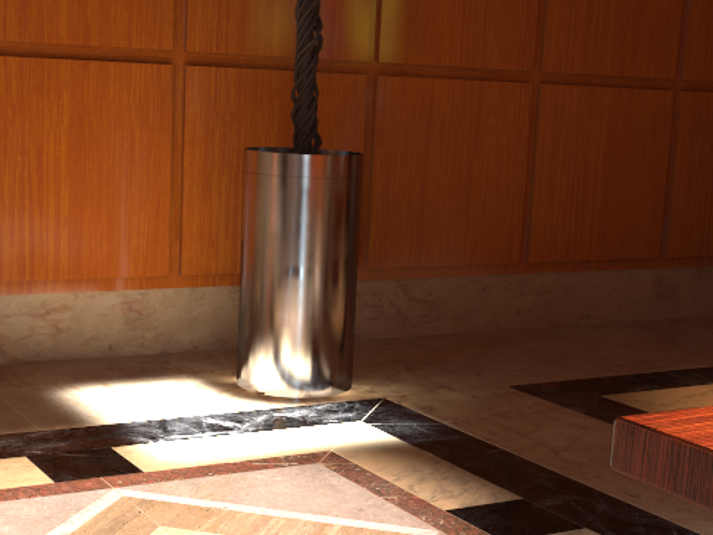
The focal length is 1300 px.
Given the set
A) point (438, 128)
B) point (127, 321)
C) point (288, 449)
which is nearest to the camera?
point (288, 449)

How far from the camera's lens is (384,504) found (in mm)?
3175

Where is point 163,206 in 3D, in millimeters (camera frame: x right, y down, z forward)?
(-689, -217, 4667)

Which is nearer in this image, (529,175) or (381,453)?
(381,453)

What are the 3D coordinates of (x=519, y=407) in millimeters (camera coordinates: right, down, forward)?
(530, 457, 4223)

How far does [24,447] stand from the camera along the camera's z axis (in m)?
3.50

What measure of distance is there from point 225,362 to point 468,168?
135 cm

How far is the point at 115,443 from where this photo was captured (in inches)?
141

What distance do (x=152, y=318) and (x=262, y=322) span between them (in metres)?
0.70

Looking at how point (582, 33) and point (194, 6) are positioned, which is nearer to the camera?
point (194, 6)

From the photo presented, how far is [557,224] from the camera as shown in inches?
221

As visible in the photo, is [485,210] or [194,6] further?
[485,210]

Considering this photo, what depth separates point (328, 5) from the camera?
16.0ft

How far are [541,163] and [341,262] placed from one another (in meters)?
1.61

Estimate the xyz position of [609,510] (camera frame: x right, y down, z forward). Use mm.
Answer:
(628, 604, 3216)

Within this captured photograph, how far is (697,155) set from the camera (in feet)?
19.6

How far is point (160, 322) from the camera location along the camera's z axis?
4766 mm

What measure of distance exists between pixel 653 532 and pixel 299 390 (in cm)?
146

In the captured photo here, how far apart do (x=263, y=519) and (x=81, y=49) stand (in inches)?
81.9

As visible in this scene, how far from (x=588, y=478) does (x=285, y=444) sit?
0.84m

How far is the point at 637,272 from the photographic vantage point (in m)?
5.94

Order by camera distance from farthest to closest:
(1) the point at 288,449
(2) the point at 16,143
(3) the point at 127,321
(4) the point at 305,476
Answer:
(3) the point at 127,321 > (2) the point at 16,143 > (1) the point at 288,449 > (4) the point at 305,476

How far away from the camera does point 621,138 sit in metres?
5.73
